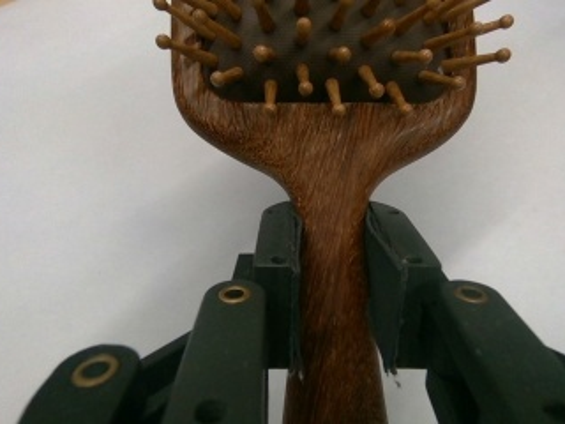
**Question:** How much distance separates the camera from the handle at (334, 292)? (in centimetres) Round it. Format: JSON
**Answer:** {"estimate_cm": 9}

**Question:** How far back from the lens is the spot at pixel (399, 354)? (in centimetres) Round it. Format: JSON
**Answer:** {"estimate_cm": 8}

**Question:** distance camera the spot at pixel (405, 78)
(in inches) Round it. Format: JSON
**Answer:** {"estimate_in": 4}

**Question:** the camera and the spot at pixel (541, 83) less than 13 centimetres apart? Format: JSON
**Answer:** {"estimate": false}

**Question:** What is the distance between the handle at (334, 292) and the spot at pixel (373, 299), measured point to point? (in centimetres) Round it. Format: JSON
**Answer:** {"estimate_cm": 1}

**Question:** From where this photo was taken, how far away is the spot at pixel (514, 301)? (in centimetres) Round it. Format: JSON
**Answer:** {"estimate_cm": 15}

